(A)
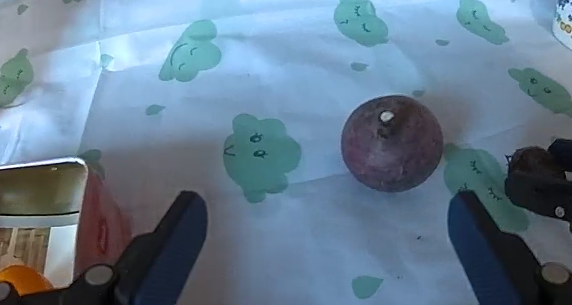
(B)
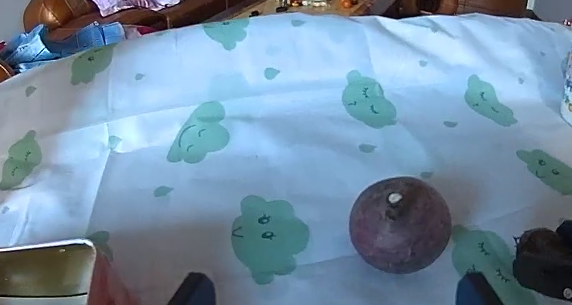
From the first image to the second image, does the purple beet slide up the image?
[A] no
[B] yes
A
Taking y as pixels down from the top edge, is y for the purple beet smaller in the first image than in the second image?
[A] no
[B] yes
B
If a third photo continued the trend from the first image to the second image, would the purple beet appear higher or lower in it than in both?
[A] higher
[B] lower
B
